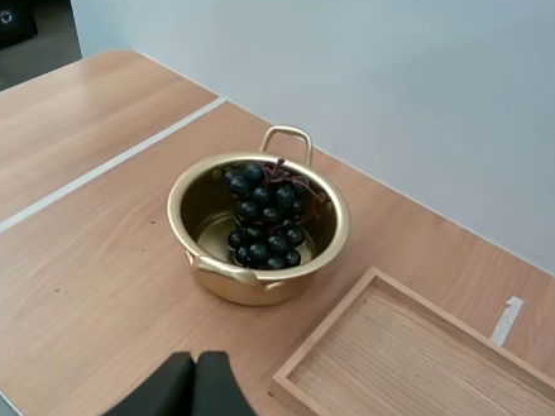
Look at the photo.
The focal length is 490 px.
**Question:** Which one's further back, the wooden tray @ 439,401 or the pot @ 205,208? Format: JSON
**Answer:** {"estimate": "pot"}

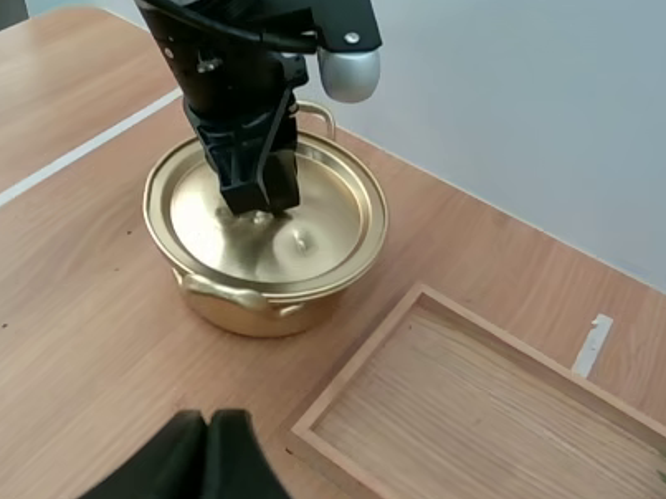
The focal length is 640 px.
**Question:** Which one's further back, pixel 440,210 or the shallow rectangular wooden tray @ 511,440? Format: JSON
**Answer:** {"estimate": "pixel 440,210"}

